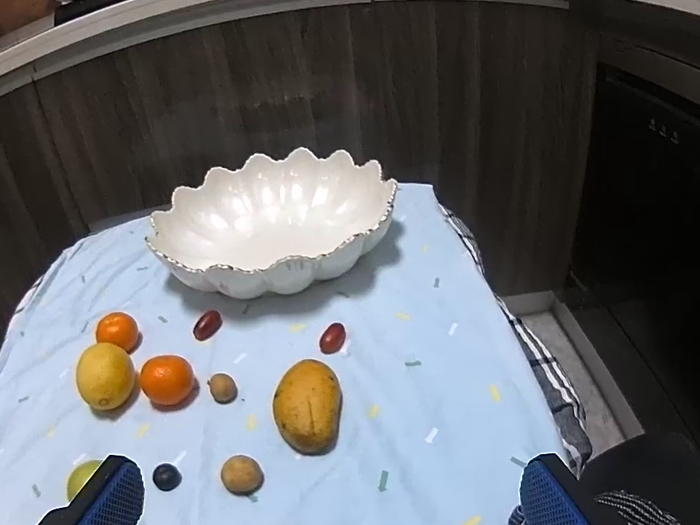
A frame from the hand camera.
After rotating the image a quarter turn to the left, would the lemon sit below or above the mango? Below
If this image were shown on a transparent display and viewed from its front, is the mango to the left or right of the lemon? Right
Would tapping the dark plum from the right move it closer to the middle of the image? No
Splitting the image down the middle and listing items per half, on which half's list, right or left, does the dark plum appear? Left
